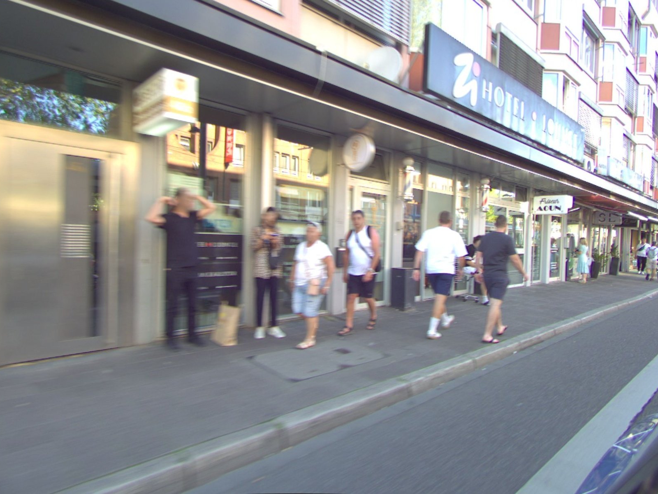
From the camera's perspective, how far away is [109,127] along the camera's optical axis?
4354mm

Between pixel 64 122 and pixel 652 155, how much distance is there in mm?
27888

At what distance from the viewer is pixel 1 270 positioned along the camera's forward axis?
3667 mm

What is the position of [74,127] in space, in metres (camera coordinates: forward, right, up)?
(4.29, -2.81, 1.27)

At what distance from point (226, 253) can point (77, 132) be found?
87.6 inches

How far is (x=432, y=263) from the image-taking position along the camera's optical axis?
20.2 ft

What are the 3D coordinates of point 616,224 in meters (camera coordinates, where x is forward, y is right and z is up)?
(20.13, 13.32, 1.02)

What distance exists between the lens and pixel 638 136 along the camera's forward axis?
21.6 meters

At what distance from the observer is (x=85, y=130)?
4.33 m

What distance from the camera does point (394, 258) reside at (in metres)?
8.08

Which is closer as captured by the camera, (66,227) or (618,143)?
(66,227)

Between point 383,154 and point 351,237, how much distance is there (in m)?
2.77

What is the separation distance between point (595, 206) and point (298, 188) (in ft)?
52.7

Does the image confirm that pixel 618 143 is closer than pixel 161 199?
No

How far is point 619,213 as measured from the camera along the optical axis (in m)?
17.2

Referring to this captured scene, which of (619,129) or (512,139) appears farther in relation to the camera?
(619,129)

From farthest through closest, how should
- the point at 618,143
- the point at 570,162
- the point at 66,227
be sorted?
1. the point at 618,143
2. the point at 570,162
3. the point at 66,227

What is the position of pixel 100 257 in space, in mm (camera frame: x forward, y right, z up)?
(4243, -2467, -109)

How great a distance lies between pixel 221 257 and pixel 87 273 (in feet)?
5.49

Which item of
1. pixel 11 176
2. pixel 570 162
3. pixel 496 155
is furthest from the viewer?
pixel 570 162

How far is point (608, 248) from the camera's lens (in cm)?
1971

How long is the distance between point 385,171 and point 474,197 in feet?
11.2

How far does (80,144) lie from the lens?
13.4 feet
